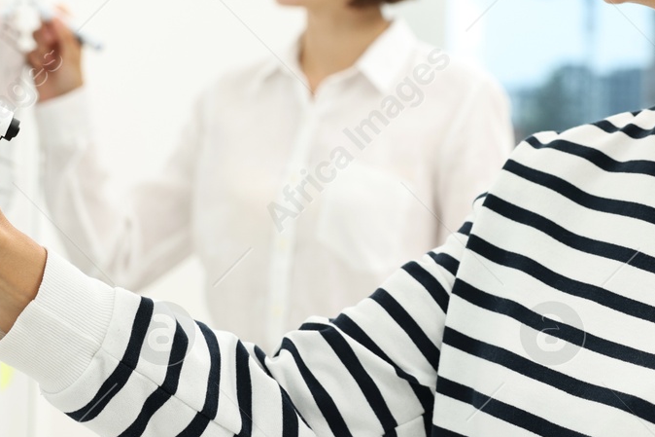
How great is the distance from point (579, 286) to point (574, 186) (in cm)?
9

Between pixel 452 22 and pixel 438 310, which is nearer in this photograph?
pixel 438 310

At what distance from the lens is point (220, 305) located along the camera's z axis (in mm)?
1644

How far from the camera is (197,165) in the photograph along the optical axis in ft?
5.59

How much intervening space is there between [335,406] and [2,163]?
2.42 feet

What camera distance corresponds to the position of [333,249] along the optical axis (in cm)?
156

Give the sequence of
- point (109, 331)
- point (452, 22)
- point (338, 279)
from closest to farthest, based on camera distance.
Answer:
point (109, 331) → point (338, 279) → point (452, 22)

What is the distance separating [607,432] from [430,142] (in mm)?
875

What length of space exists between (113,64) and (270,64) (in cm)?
61

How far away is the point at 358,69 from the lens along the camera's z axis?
162cm

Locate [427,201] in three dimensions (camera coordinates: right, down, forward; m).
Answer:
(0.14, -0.02, 1.57)

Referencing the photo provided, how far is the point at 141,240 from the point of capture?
1.70 meters

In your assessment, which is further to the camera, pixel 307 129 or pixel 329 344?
pixel 307 129

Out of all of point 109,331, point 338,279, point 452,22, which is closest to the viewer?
point 109,331

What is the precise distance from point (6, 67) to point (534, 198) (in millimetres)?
756

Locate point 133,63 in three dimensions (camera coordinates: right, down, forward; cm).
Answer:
(-39, -31, 220)

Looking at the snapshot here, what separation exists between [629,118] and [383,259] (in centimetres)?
71

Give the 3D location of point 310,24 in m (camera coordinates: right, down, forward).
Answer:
(-0.03, -0.30, 1.70)

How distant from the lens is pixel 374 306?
89 centimetres

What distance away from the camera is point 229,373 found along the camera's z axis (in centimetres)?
83

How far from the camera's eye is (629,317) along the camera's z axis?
2.50 feet

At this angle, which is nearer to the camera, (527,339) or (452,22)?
(527,339)

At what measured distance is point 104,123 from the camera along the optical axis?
87.1 inches
